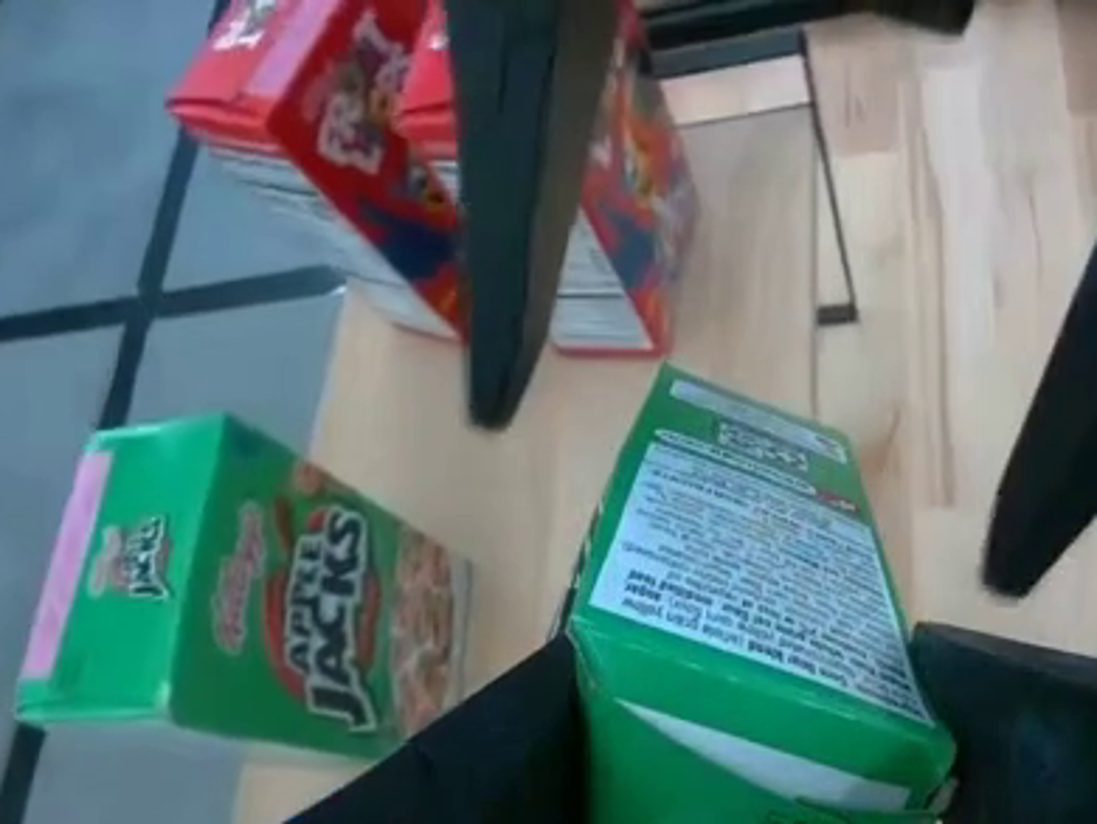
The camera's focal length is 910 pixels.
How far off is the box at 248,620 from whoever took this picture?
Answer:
Approximately 22 cm.
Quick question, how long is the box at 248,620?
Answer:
Estimated 12 cm.
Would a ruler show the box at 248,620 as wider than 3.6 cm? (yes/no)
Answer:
yes
